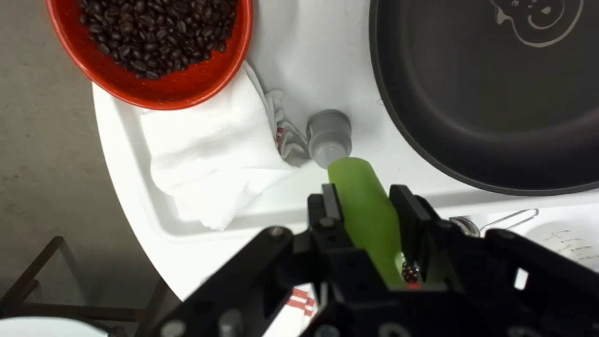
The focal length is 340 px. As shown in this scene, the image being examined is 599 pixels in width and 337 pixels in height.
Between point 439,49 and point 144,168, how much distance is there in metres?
0.326

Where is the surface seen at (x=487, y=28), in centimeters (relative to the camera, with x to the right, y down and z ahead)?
(17.0, -12.7, 30.9)

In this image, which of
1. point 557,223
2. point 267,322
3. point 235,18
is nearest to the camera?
point 267,322

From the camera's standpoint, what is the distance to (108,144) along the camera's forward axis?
38.0 centimetres

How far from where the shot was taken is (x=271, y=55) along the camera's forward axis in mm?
330

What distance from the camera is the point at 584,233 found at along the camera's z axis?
40.0 cm

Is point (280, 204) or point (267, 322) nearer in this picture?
point (267, 322)

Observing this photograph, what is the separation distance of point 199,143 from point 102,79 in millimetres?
100

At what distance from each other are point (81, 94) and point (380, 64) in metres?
1.184

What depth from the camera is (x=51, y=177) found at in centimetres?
127.6

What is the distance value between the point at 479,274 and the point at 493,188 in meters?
0.250

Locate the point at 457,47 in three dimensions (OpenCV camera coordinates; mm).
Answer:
(146, -112, 317)

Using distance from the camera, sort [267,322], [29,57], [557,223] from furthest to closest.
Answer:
[29,57] → [557,223] → [267,322]

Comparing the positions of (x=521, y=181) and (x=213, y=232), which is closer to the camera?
(x=521, y=181)

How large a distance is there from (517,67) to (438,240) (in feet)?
0.930

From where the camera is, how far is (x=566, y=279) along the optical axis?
0.326 feet

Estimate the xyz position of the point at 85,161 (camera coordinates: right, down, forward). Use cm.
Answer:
(-77.4, -2.6, 124.5)

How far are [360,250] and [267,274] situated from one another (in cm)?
2.9

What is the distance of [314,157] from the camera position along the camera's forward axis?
0.313 m

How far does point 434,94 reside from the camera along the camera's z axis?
0.335m

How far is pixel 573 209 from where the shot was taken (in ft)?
1.272

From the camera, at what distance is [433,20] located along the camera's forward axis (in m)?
0.307

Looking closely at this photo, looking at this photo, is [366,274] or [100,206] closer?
[366,274]
